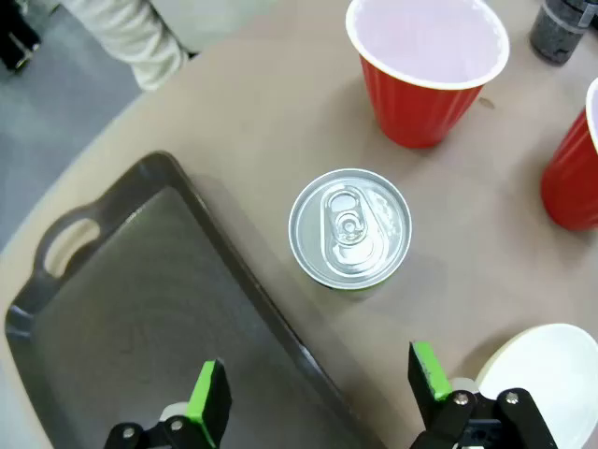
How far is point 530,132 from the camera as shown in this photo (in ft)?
0.804

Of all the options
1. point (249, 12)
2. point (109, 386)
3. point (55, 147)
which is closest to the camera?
point (109, 386)

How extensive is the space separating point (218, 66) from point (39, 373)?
33.1cm

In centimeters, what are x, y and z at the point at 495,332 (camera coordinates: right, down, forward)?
(15.3, 7.6, 21.5)

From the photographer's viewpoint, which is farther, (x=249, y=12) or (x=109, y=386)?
(x=249, y=12)

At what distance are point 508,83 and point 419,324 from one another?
0.241 metres

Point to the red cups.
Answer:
(427, 65)

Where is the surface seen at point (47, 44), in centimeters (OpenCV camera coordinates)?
(-155.7, -119.3, 150.9)

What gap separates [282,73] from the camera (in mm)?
289

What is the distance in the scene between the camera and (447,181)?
0.246 m

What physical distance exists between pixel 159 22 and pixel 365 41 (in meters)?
0.310

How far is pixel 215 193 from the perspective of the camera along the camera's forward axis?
0.261 m

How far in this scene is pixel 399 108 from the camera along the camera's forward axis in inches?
7.52

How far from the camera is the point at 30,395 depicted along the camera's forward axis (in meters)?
0.212

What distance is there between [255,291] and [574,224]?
0.255 meters

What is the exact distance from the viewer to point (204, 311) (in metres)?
0.231

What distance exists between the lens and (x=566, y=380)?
0.177 m
